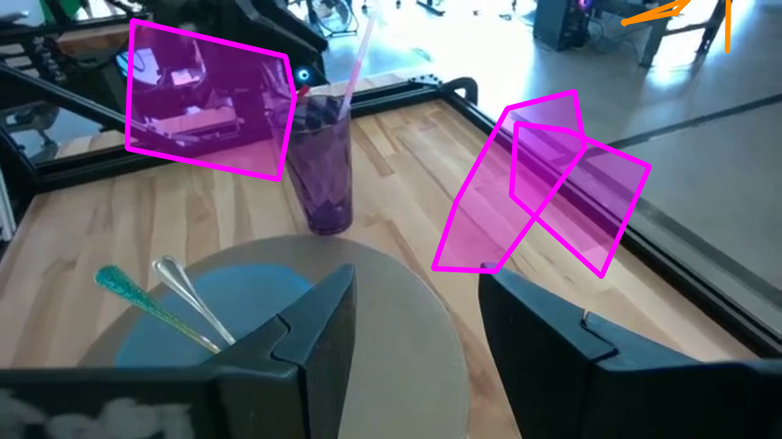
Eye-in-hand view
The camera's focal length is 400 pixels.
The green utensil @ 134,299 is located 342 mm from the end effector's fingertips.
